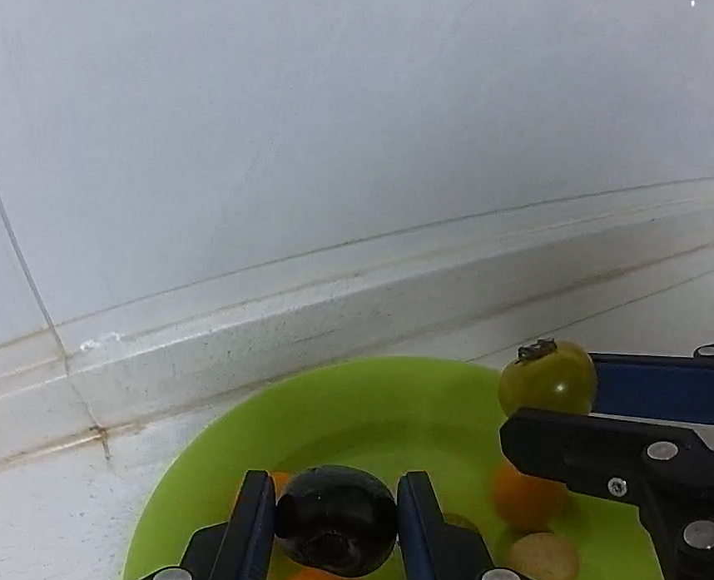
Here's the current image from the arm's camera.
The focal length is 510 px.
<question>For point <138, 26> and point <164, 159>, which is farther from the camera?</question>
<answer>point <164, 159></answer>
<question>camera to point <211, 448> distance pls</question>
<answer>20.5 cm</answer>
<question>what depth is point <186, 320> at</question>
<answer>23.7 cm</answer>
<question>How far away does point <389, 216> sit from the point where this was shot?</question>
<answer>25.8 cm</answer>
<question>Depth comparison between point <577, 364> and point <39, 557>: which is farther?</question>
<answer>point <39, 557></answer>
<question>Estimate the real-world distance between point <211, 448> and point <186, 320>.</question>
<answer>6.6 cm</answer>
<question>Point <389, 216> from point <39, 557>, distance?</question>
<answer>23.7 cm</answer>
